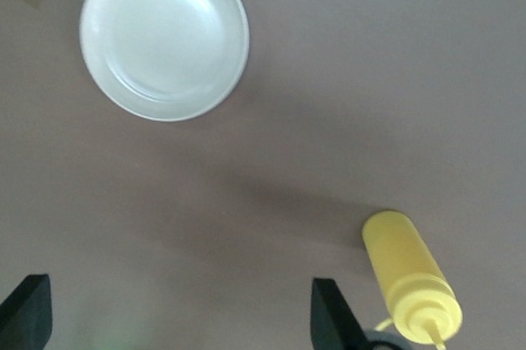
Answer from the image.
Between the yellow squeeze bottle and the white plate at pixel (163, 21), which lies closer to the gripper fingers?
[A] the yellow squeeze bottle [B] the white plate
A
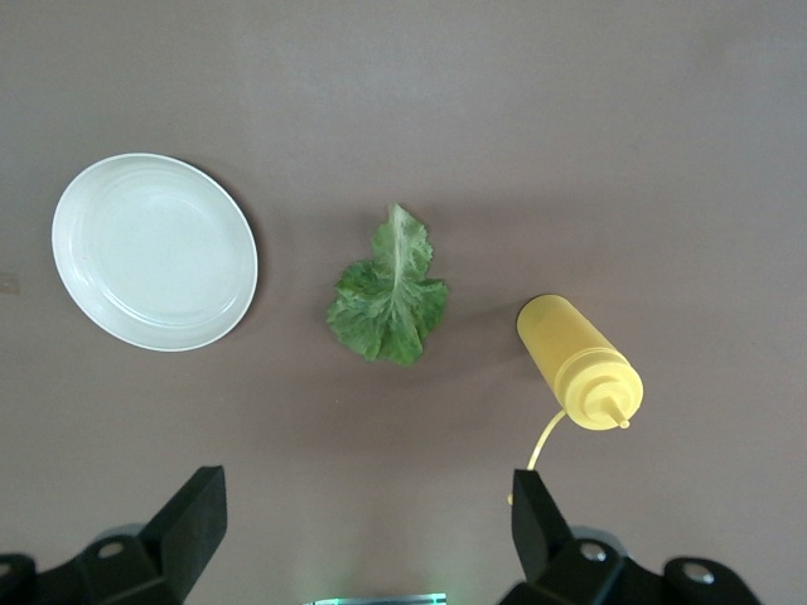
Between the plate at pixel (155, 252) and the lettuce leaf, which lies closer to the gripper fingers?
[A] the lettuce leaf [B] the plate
A
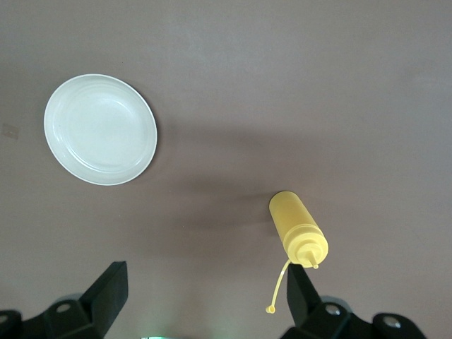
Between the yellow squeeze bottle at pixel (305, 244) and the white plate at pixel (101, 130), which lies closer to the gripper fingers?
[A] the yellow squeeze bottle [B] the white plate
A
